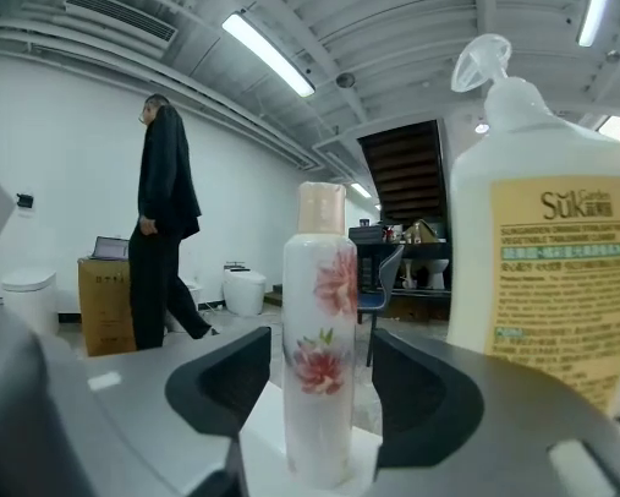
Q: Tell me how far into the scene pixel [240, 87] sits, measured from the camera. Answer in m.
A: ~1.93 m
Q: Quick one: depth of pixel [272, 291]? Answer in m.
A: ~2.99 m
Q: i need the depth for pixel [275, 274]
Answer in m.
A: ~3.18 m
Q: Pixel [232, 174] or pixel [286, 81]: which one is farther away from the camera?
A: pixel [232, 174]
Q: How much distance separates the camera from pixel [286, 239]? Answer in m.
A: ~3.40 m
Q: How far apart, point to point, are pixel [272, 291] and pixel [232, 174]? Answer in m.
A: ~1.93 m
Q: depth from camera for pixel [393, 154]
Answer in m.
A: ~2.97 m
